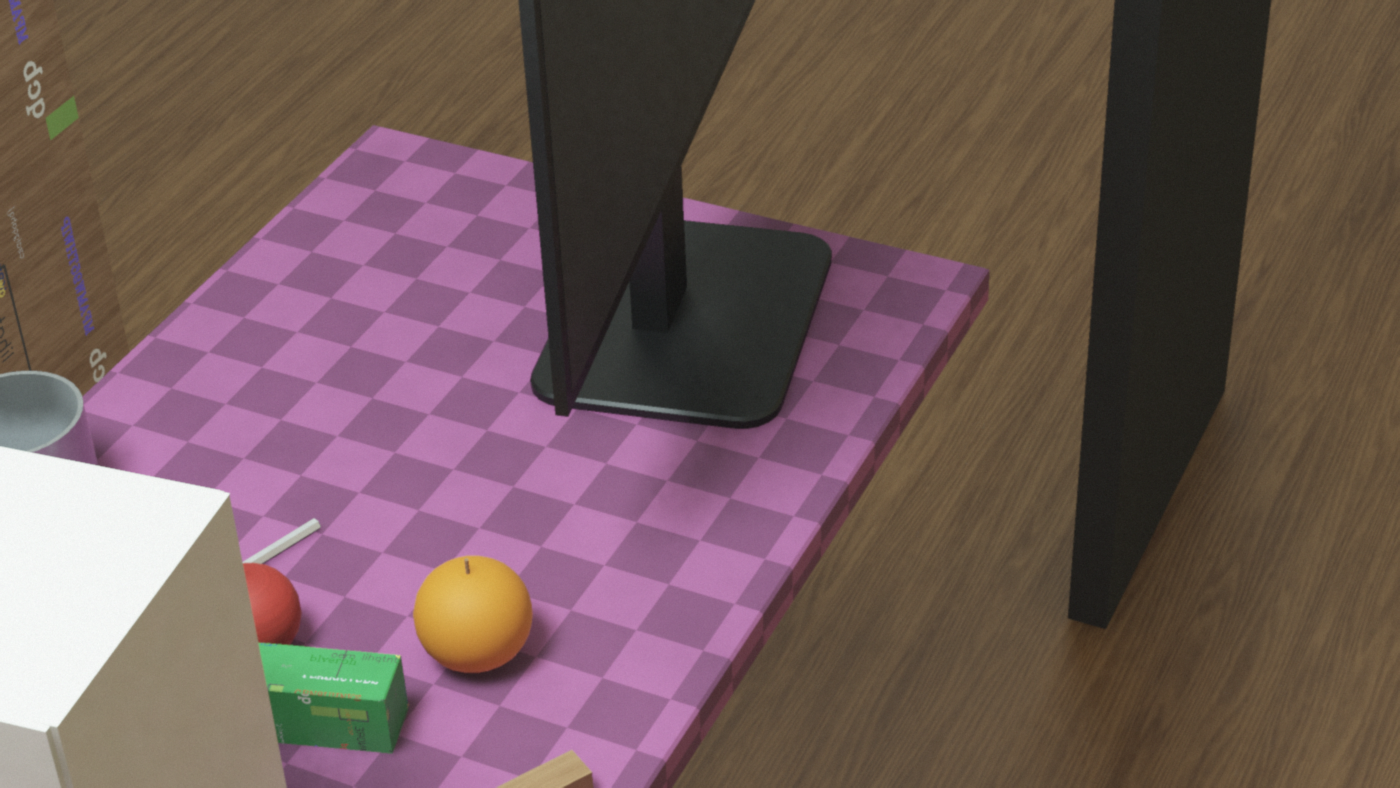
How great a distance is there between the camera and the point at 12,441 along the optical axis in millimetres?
1588

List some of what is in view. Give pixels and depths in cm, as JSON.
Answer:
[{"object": "monitor", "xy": [621, 184], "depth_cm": 147.4}]

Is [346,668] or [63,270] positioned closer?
[346,668]

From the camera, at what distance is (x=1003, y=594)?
2.781 m

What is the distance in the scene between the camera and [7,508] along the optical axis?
114.1cm

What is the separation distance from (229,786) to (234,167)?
2.439 meters

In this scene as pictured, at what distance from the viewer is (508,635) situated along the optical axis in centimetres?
141.7

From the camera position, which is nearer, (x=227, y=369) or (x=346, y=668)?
(x=346, y=668)

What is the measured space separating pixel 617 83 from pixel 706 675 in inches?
13.59

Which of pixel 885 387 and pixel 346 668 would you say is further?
pixel 885 387

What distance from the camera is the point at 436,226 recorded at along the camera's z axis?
1.818m

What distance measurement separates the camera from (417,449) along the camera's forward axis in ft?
5.292

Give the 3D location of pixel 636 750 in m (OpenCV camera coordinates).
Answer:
(-0.035, 0.199, 1.394)

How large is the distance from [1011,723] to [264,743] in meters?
1.507

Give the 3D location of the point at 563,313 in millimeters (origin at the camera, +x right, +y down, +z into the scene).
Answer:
(-76, -45, 1383)

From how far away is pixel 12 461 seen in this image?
3.833 ft

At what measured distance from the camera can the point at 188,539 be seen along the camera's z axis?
1119 mm

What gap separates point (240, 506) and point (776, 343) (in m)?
0.371
